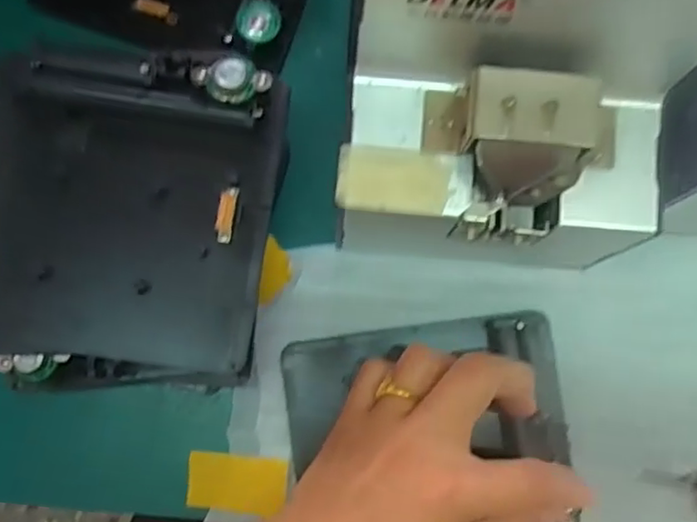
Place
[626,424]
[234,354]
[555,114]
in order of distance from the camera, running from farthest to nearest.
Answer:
[626,424]
[234,354]
[555,114]

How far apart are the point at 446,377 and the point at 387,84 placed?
0.120m

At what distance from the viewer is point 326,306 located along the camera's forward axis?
0.312 meters

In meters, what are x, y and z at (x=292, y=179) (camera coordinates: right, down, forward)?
(-0.029, -0.040, 0.323)

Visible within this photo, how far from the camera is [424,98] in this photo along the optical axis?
0.812 feet

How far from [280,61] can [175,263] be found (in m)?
0.123

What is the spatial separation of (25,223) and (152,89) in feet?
0.252

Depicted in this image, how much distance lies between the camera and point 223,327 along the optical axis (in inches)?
10.32

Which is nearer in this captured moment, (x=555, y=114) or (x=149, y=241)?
(x=555, y=114)

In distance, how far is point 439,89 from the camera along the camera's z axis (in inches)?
9.75

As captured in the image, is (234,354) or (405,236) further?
(405,236)

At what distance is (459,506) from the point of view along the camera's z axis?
0.762 feet

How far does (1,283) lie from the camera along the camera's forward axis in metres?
0.258

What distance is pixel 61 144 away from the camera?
26.7 cm

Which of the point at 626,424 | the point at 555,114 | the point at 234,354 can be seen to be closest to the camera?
the point at 555,114

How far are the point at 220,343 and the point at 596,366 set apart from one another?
0.186m

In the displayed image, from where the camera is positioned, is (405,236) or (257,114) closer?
(257,114)

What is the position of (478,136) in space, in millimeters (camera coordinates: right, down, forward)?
(46, -42, 225)

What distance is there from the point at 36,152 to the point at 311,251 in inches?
4.95

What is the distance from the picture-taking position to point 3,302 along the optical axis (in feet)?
0.847

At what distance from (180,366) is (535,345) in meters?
0.168

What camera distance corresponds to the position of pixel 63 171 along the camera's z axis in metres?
0.267

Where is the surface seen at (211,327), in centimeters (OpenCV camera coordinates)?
(-5.8, 2.9, 26.2)
